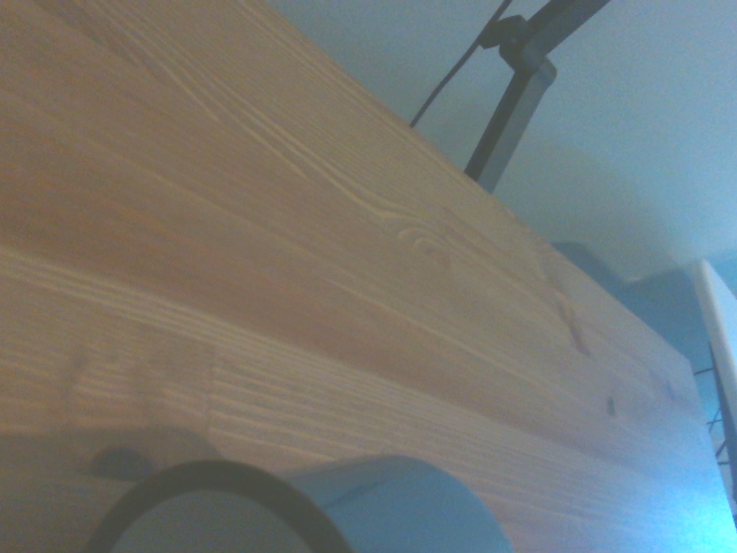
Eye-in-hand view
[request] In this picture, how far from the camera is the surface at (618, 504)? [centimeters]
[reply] 46.8
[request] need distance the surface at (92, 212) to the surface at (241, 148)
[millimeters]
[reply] 80
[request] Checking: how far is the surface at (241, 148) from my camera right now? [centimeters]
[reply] 27.6
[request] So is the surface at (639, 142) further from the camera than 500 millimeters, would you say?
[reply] Yep
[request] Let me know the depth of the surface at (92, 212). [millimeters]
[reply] 210
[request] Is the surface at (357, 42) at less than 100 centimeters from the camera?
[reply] Yep
